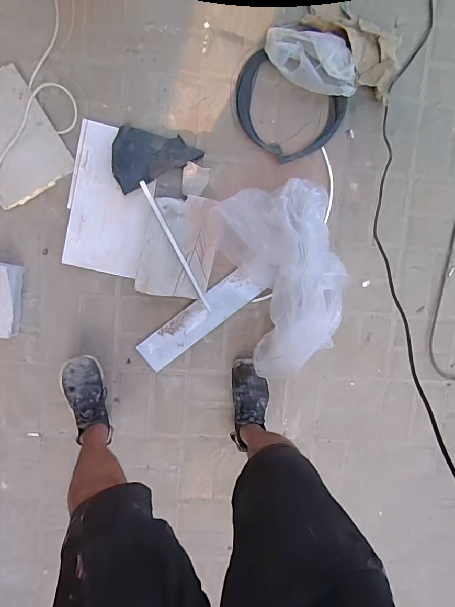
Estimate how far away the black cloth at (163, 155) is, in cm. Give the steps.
Opposite edges: (111, 154), (204, 154)
Real span: about 25.5 cm
Span in pixels = 204 - 111 = 93 px
Focal length: about 370 px
Depth = focal length * real span / span in pixels = 370 * 25.5 / 93 = 101.5 cm
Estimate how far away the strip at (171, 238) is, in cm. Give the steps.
Opposite edges: (140, 181), (209, 312)
Real span: about 41.0 cm
Span in pixels = sqrt((209 - 140)^2 + (312 - 181)^2) = 148 px
Depth = focal length * real span / span in pixels = 370 * 41.0 / 148 = 102.5 cm
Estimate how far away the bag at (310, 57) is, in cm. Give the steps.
Opposite edges: (265, 53), (354, 65)
Real span: about 23.9 cm
Span in pixels = sqrt((354 - 265)^2 + (65 - 53)^2) = 90 px
Depth = focal length * real span / span in pixels = 370 * 23.9 / 90 = 98.3 cm
